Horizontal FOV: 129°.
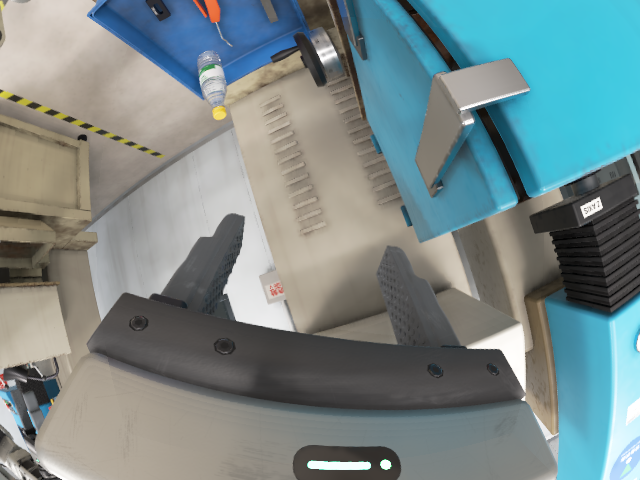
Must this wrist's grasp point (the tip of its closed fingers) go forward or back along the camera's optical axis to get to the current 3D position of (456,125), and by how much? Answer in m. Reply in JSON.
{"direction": "back", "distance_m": 0.021}

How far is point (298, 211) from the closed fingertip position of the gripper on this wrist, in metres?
0.632

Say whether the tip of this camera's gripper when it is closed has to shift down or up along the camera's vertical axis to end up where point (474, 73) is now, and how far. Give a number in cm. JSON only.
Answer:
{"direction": "up", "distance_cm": 9.1}

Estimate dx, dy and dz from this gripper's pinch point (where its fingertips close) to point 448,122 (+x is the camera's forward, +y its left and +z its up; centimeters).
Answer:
(-1.2, -7.6, 7.0)

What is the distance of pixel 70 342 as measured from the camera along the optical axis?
112.4 cm

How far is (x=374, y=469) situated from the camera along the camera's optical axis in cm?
3.7

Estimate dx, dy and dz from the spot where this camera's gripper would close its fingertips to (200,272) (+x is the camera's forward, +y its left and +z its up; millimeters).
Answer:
(-59, 39, -8)

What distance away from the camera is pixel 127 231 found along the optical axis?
6.735 feet

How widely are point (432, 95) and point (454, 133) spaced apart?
0.091 ft

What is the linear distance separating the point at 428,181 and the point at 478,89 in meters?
0.141

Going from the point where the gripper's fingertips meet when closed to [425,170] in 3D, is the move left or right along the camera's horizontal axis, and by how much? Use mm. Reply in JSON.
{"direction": "right", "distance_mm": 102}

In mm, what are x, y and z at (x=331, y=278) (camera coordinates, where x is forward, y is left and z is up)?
(745, -30, -101)

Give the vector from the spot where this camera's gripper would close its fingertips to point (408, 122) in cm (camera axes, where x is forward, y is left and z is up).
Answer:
(12.6, -9.8, 13.0)

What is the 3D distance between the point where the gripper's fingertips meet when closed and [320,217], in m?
0.612

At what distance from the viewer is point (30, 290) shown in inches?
31.40

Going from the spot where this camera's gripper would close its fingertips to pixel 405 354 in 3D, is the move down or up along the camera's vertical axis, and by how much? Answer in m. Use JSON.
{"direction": "down", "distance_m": 0.025}

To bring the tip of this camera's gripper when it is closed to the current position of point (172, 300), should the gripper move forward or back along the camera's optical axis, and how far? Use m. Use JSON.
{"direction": "back", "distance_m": 0.079}

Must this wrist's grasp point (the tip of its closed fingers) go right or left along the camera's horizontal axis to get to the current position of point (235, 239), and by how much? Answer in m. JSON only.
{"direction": "left", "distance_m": 0.035}

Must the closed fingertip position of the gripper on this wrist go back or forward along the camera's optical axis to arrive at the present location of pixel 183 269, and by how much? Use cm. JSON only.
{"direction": "back", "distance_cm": 6.0}
